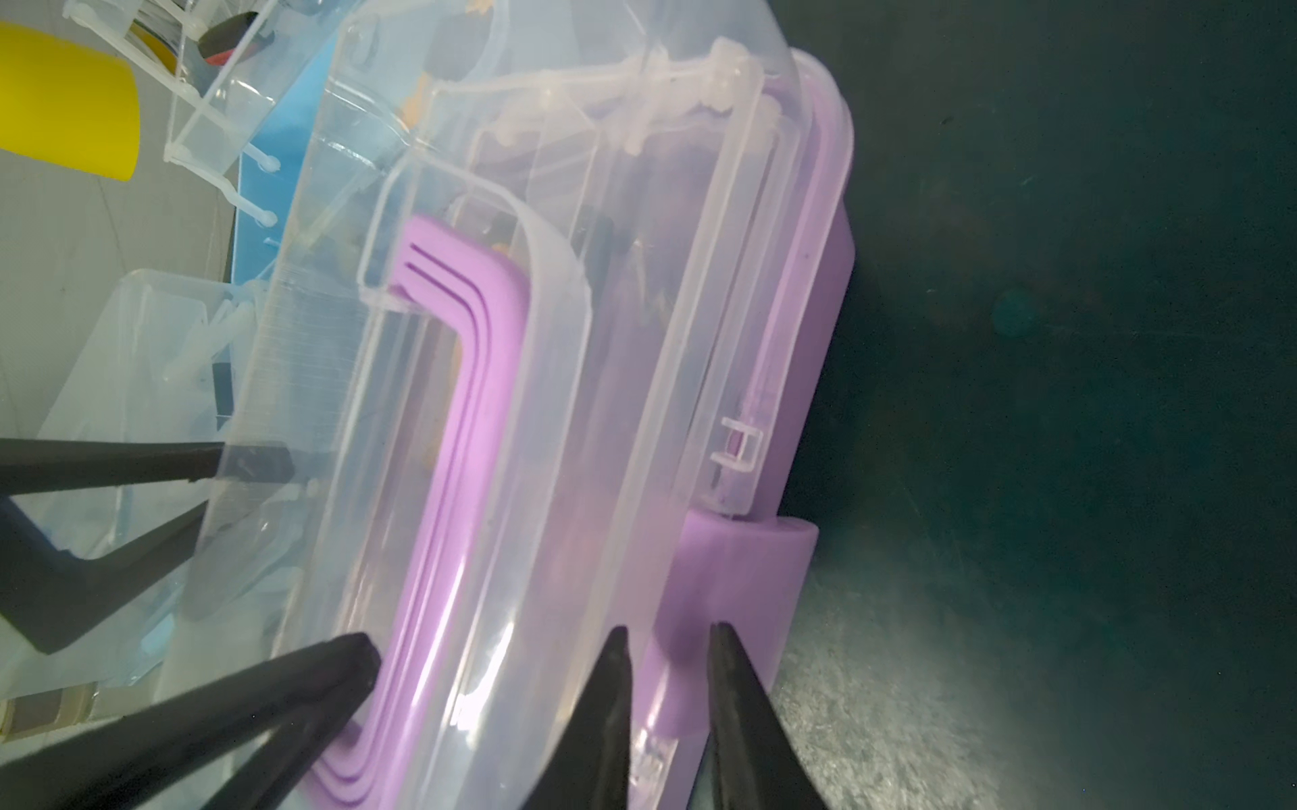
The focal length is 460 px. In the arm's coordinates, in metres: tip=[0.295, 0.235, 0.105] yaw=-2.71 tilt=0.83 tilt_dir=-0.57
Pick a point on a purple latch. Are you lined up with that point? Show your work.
Purple latch: pixel (744, 582)
Going straight down, the gripper lands at: (674, 648)
Offset right in the picture ≈ 0.012 m
Offset up in the picture ≈ 0.012 m
Picture right, in the arm's axes = (cos(yaw), sin(yaw)) = (cos(-2.71), sin(-2.71)) = (-0.908, -0.418)
Picture up, in the arm's axes = (-sin(yaw), cos(yaw)) = (0.418, -0.908)
Move = offset right × picture right + offset up × picture up = 0.012 × (-0.908, -0.418) + 0.012 × (0.418, -0.908) = (-0.006, -0.016) m
Goal = tip + move = (0.295, 0.235) + (-0.006, -0.016) = (0.289, 0.219) m
Distance to move = √((-0.006)² + (-0.016)²) = 0.017 m
Lined up (within 0.02 m)? 0.017 < 0.02, so yes
